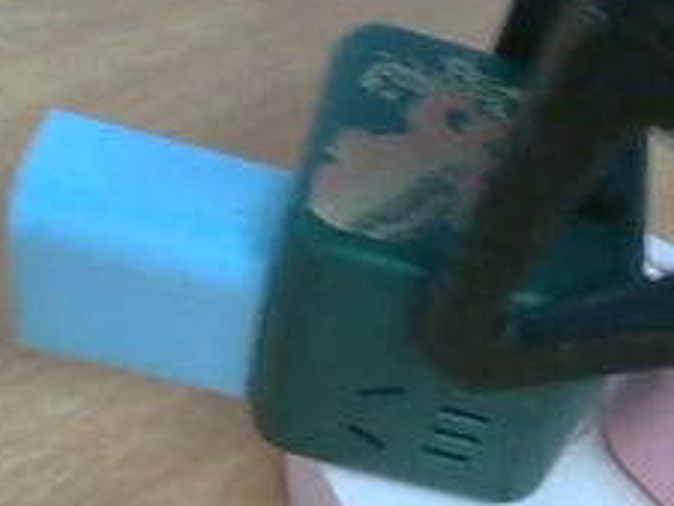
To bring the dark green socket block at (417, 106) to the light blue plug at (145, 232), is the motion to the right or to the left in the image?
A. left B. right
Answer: A. left
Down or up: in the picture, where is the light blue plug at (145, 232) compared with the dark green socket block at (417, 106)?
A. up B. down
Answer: B. down
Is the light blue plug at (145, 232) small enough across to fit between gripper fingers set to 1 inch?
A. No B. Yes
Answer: A. No
